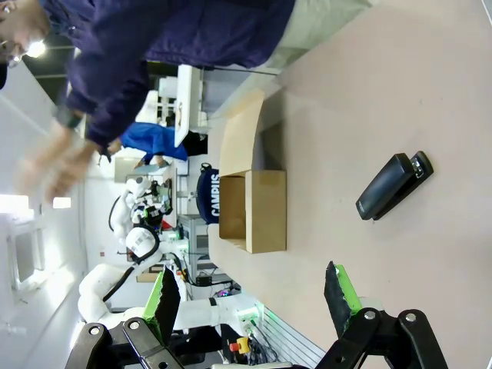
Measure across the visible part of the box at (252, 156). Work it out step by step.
Physical size ~ 37.1 cm
Edges: (252, 91), (252, 253)
Apparent size = 253 - 91 = 162 px
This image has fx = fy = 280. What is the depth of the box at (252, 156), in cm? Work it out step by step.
Distance from the camera = focal length * physical size / apparent size = 280 * 37.1 / 162 = 64.1 cm
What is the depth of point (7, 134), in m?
1.990
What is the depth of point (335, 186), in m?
0.466
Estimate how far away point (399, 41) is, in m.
0.311
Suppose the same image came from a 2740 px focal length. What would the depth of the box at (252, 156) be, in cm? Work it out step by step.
Distance from the camera = focal length * physical size / apparent size = 2740 * 37.1 / 162 = 627.5 cm
